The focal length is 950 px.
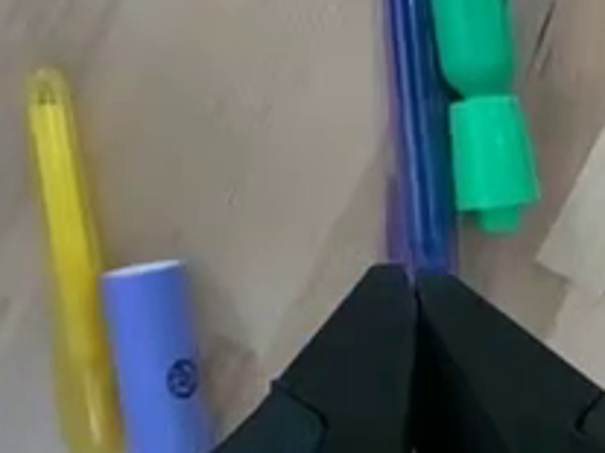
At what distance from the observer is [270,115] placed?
0.697 ft

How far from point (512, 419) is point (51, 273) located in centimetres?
16.1

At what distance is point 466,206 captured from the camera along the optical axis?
20.2 centimetres

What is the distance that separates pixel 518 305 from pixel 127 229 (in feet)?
0.295

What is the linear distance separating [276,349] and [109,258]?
0.139 ft

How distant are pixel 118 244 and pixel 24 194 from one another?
0.078 ft

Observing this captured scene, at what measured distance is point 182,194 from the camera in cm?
21.4

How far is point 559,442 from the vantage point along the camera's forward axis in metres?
0.067

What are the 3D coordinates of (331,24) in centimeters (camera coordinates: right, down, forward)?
(0.7, -4.6, 21.1)

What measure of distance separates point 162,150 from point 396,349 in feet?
0.456

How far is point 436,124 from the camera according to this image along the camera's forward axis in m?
0.205

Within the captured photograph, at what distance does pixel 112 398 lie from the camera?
8.49 inches

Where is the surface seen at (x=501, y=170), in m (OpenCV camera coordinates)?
(0.042, -0.012, 0.198)

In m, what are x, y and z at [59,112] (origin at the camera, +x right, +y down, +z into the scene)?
(-0.053, -0.025, 0.209)

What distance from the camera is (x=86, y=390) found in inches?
8.46

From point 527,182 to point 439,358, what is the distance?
120 millimetres

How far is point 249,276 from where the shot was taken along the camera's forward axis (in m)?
0.215

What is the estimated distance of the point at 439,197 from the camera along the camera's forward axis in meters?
0.207
